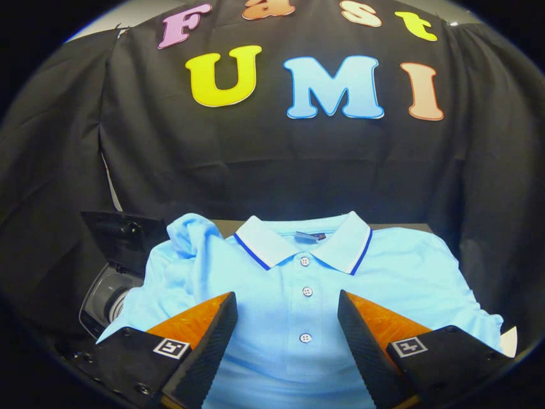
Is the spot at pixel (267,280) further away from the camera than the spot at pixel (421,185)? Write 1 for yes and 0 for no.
0
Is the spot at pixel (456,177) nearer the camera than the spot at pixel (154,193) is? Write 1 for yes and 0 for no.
1
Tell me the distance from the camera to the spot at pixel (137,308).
That's 0.157 meters.
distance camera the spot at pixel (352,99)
Its depth is about 0.625 meters.
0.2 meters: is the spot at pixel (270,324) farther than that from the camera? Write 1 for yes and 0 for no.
0
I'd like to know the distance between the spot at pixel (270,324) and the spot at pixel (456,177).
Roughly 0.867 meters in a straight line.
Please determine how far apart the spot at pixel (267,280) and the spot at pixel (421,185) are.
I get 0.805 meters.
